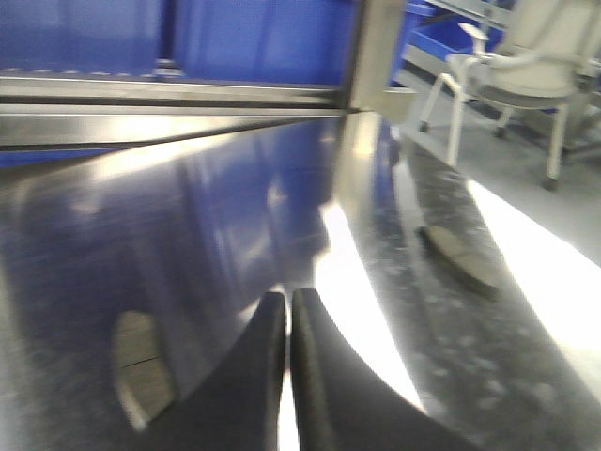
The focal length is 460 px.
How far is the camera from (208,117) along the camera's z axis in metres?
0.67

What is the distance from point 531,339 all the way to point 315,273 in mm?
205

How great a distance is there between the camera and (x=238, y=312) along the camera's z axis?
41.3 cm

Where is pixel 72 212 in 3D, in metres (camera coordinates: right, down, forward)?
(-0.233, 0.008, 0.502)

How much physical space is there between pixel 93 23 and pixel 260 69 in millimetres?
257

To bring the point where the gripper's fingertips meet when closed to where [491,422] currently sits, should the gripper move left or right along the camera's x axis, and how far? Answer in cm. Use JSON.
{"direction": "right", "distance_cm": 15.3}

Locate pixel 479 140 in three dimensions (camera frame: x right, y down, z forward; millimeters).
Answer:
(1092, -372, 2681)

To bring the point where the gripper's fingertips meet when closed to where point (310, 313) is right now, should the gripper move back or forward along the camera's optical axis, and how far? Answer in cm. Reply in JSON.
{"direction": "back", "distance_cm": 2.0}

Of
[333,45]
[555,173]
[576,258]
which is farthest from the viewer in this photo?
[555,173]

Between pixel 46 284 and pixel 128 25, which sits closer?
pixel 46 284

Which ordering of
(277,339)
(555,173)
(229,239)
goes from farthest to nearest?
(555,173), (229,239), (277,339)

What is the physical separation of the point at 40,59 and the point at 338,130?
1.438ft

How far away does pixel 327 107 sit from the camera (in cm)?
81.3

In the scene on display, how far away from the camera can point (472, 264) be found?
48.6 centimetres

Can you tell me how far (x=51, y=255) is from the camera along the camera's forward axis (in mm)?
446

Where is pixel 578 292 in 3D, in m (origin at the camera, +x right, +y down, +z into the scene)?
(0.303, 0.092, 0.489)

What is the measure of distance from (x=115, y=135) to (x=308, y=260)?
0.32 metres

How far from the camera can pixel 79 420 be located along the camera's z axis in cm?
32.1

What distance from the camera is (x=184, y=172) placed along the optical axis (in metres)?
0.59

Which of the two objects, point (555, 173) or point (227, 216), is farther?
point (555, 173)

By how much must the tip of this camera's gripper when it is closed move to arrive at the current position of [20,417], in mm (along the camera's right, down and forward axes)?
(-184, 115, 198)

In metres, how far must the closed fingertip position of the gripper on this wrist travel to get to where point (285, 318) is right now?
0.02

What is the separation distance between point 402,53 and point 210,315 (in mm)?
685

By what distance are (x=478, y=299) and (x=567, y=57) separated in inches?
71.96

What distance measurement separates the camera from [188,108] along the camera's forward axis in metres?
0.67

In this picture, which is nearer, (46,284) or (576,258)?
(46,284)

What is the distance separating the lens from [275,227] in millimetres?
518
